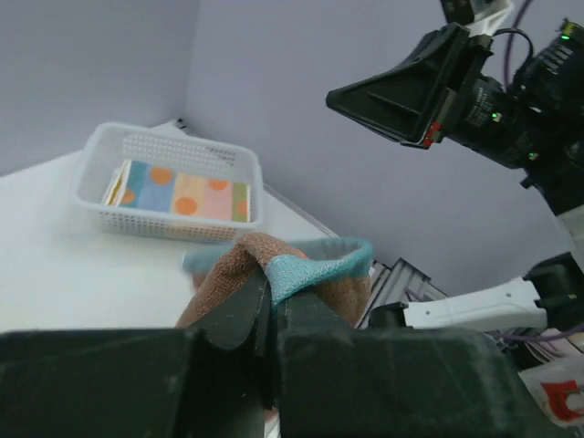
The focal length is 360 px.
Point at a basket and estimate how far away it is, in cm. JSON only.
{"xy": [114, 143], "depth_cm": 76.3}
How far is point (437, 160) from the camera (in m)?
0.73
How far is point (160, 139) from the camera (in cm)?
78.7
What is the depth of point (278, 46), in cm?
78.7
